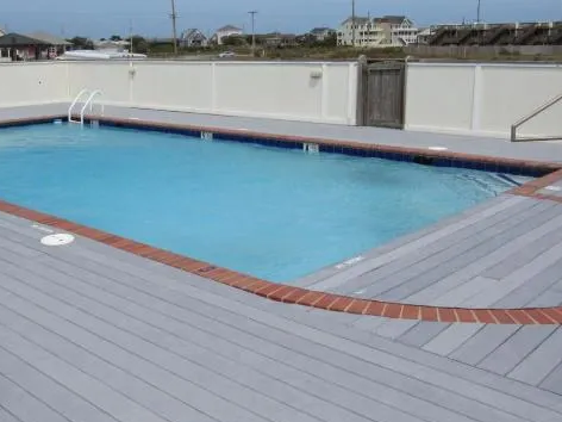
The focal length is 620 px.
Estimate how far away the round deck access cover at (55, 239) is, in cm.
450.4
